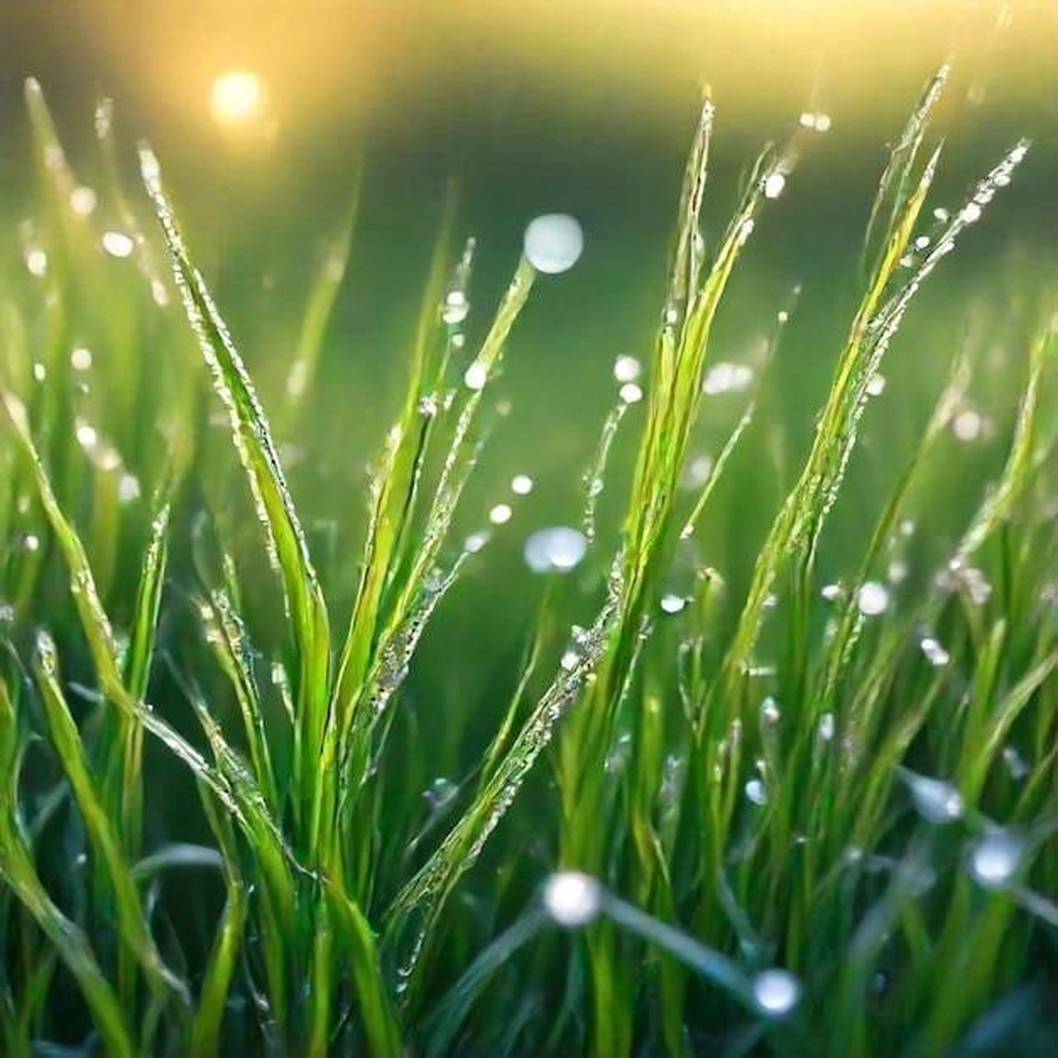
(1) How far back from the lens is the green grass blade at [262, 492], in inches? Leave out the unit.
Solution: 5.9
